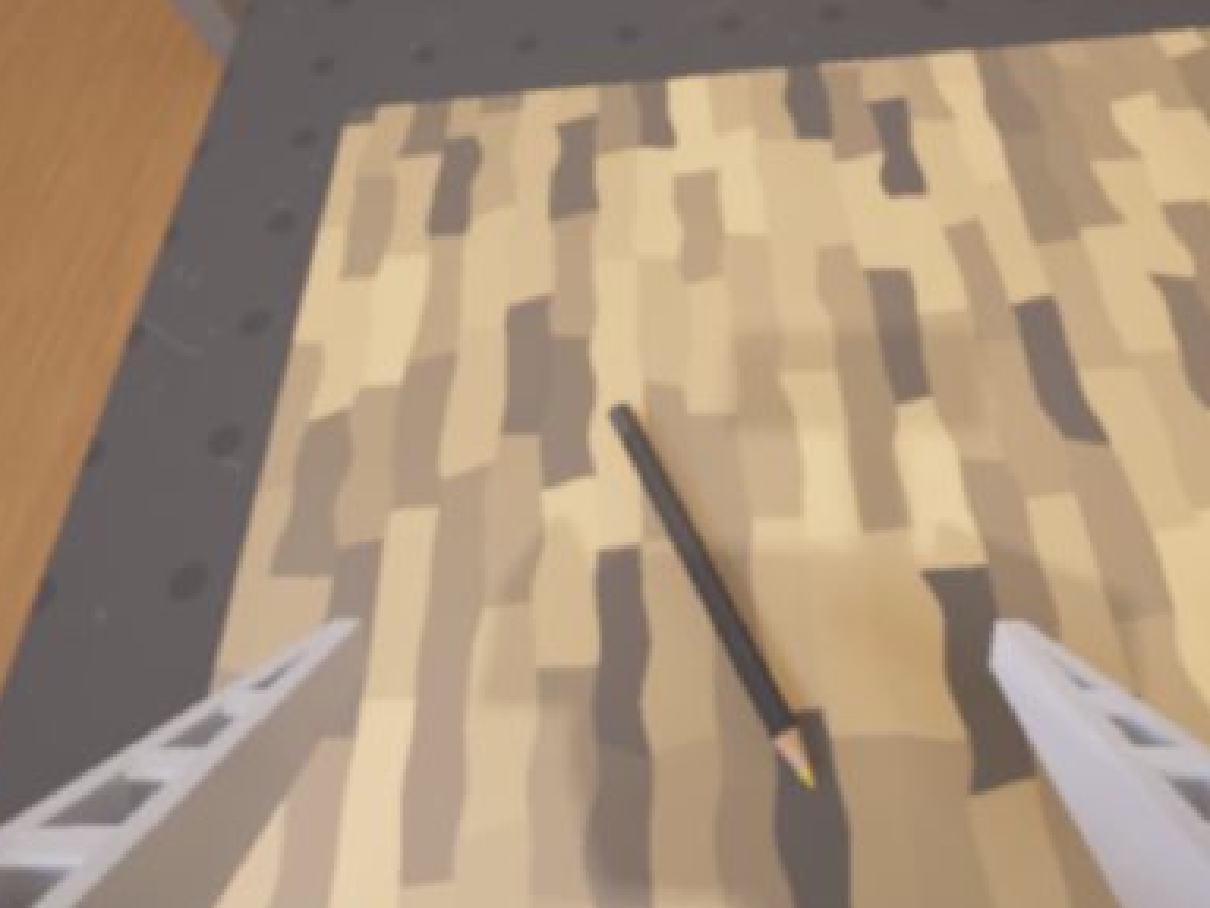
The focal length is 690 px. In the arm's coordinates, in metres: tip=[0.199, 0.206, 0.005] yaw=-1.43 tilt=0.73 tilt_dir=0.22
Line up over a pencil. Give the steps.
Pencil: at (710, 591)
Going straight down, the gripper lands at: (710, 683)
Error right in the picture ≈ 0.000 m
Error up in the picture ≈ 0.024 m
Picture right, in the arm's axes = (cos(yaw), sin(yaw)) = (cos(-1.43), sin(-1.43)) = (0.140, -0.990)
Picture up, in the arm's axes = (-sin(yaw), cos(yaw)) = (0.990, 0.140)
Move = error right × picture right + error up × picture up = 0.000 × (0.140, -0.990) + 0.024 × (0.990, 0.140) = (0.024, 0.003) m
Target = tip + move = (0.199, 0.206) + (0.024, 0.003) = (0.223, 0.209) m
Distance to move = √(0.024² + 0.003²) = 0.024 m
Lined up to begin with (within 0.02 m)? 0.024 ≥ 0.02, so no
